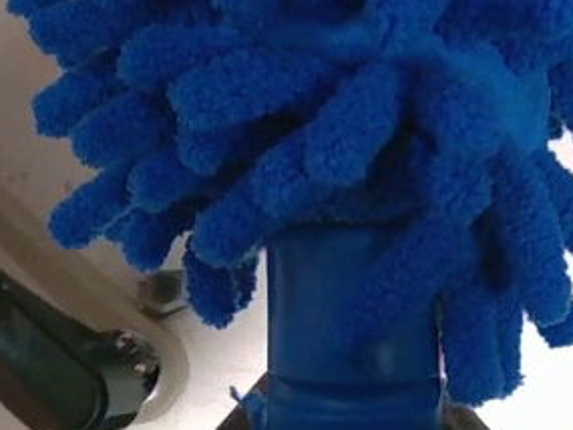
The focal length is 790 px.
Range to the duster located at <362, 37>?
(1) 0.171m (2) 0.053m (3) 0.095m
(3) 0.095m
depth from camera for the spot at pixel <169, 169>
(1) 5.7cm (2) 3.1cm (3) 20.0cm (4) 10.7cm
(4) 10.7cm
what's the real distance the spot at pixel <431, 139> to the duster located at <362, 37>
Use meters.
0.014m
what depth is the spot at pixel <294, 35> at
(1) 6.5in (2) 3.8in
(2) 3.8in
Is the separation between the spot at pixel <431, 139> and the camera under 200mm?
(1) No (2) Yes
(2) Yes
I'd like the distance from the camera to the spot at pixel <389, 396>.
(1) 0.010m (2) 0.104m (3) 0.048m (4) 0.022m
(2) 0.104m
